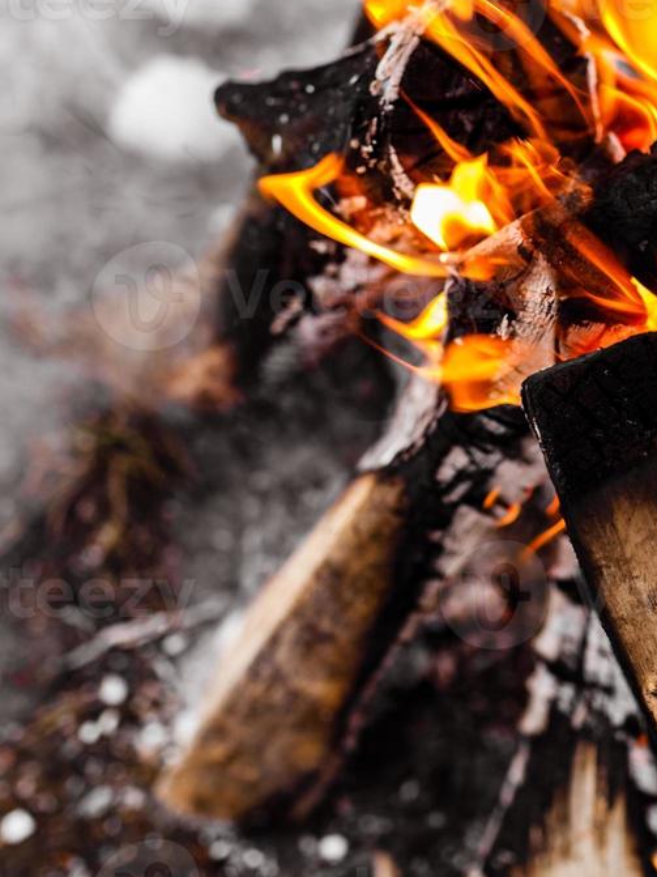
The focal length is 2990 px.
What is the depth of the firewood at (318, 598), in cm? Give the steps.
Edges: (456, 410), (205, 820)
Real span ≈ 20.4 cm
Span in the image = sqrt((456 - 205)^2 + (820 - 410)^2) = 481 px
Distance = focal length * real span / span in the image = 2990 * 20.4 / 481 = 126.8 cm
